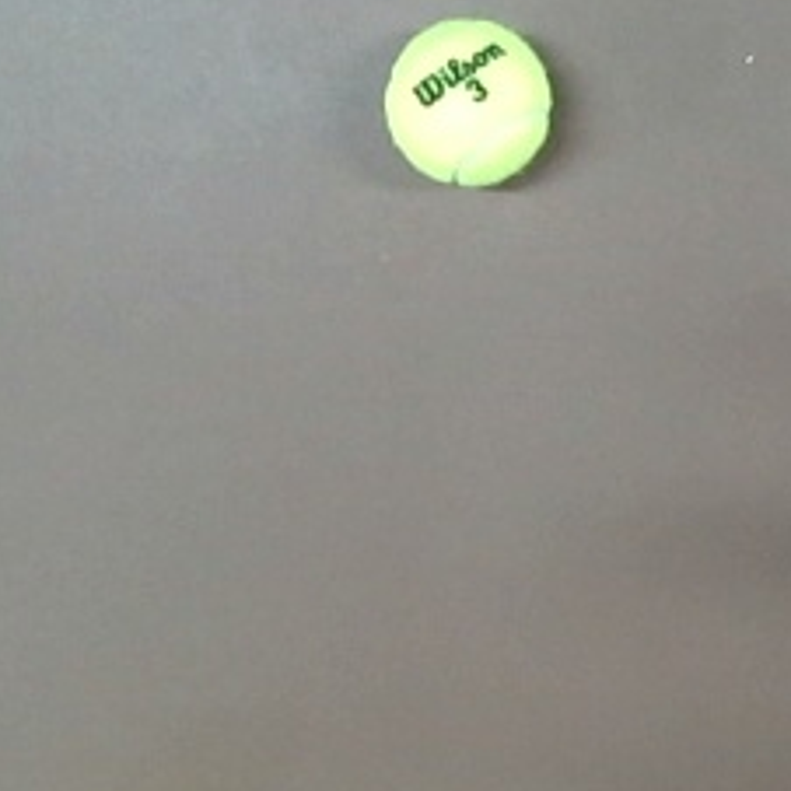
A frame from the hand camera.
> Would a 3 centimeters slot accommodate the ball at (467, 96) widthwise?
No.
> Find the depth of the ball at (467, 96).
542 millimeters.
